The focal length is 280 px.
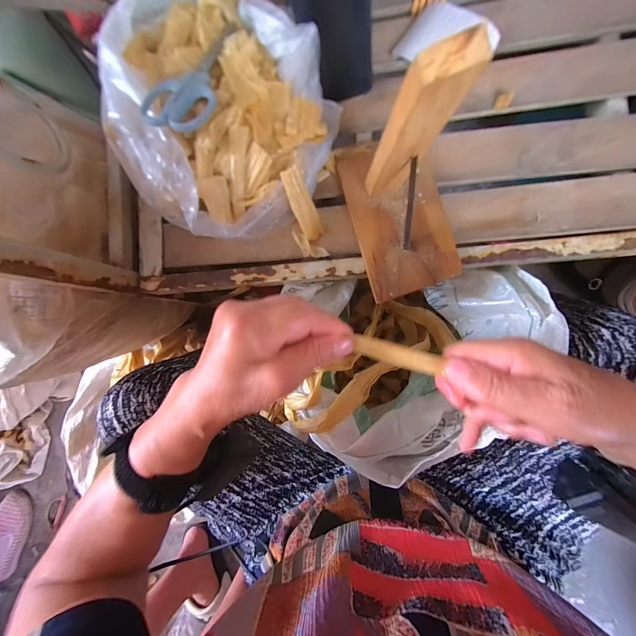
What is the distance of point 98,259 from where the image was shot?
345 mm

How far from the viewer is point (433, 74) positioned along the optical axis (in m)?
0.150

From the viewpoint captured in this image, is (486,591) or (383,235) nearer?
(486,591)

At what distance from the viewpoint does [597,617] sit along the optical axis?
22.63 inches

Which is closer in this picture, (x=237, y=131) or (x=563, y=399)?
(x=563, y=399)

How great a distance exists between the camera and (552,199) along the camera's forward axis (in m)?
0.312

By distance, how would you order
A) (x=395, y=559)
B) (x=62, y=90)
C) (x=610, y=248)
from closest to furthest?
(x=395, y=559) → (x=610, y=248) → (x=62, y=90)

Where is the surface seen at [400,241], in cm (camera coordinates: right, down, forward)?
(9.5, -8.8, 31.6)

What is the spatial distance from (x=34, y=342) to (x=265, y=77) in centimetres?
37.7

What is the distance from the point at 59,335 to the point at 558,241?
585 mm

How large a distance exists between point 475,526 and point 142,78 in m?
0.586

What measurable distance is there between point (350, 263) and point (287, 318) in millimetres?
192

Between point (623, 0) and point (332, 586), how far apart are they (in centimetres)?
65.0

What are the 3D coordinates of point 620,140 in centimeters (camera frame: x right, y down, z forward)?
(33.8, -19.8, 30.8)

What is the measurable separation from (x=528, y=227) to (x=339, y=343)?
0.936 feet

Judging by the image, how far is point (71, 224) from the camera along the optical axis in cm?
31.0

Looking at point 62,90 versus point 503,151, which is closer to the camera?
point 503,151

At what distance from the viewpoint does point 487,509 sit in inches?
12.21

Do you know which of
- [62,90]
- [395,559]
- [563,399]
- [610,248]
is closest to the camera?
[563,399]

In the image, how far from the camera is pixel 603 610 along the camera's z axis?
0.576 meters

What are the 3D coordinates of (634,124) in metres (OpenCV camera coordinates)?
(0.354, -0.217, 0.309)

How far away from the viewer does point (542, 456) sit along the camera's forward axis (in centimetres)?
28.9

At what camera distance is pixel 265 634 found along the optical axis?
18.4 centimetres
